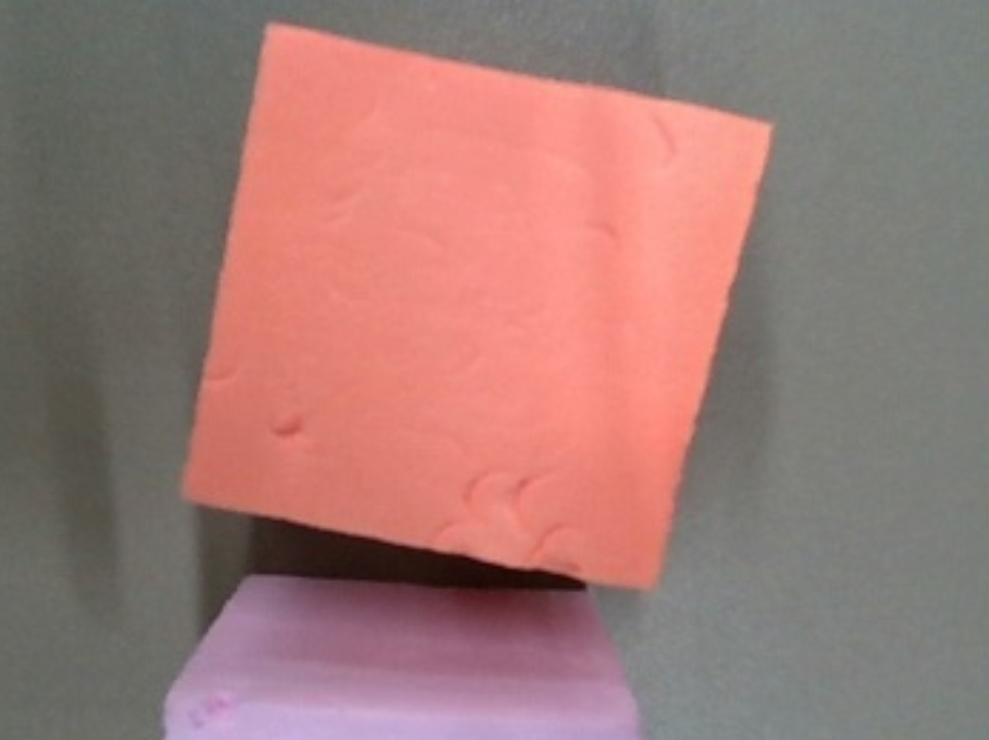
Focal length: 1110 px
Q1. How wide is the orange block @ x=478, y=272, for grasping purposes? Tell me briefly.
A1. About 6.0 centimeters, judging by the image.

